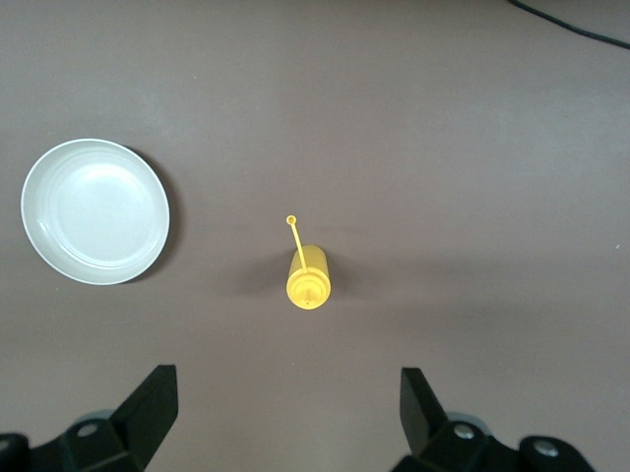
Which one is more in the foreground, the point at (483,437) or the point at (180,318)? Answer in a sentence.
The point at (483,437) is the nearer one.
please estimate depth for the point at (110,325)
Use cm. Tell me briefly.
56.4 centimeters.
Distance, the point at (489,209) to the point at (483,437), in cm? Tell me briefly.
Just about 48.4 centimeters.
Could you check if the point at (346,353) is closer to the camera than 30 centimeters? (Y/N)
N
Please report the distance between the lens and the point at (588,144). Use cm. Tell me briefly.
Approximately 52.2 centimeters.
Checking: how far is the point at (489,209) from my camera right now, in cm? Answer in a sentence.
It's 53.5 centimeters away.
How far back from the lens is the point at (507,83), in cm? Tell me briefly.
Roughly 50.8 centimeters from the viewpoint.
